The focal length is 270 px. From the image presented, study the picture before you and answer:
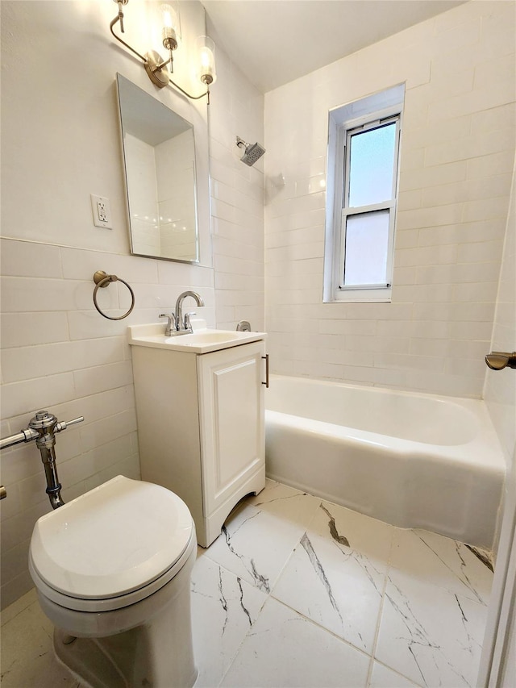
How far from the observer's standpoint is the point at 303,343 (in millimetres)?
2133

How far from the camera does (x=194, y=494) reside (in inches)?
42.8

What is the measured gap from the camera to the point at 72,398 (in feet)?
3.38

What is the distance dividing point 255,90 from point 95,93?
4.56 ft

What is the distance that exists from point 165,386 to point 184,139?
1304 millimetres

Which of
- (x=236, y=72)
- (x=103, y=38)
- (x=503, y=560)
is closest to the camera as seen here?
(x=503, y=560)

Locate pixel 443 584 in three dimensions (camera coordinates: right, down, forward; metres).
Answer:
(0.66, 0.86, 0.97)

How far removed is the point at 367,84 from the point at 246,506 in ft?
8.37

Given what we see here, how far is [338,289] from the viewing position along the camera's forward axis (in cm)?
211

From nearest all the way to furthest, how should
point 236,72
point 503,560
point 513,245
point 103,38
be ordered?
point 503,560
point 103,38
point 513,245
point 236,72

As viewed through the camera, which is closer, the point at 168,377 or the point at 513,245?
the point at 168,377

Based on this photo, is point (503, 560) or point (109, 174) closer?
point (503, 560)

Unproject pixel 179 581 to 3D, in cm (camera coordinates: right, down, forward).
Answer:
(-19, 56, 64)

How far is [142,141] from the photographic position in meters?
1.23

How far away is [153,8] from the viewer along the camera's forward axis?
1.20 meters

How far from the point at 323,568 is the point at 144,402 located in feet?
3.20

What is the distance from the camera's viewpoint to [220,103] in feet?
5.42

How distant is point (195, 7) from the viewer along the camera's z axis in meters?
1.42

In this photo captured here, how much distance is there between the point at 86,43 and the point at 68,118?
12.2 inches

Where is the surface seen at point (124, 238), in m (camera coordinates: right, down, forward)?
(-0.58, -0.46, 1.17)

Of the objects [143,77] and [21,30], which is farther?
[143,77]

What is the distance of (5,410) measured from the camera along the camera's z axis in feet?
2.83

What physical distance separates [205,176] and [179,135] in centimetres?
23
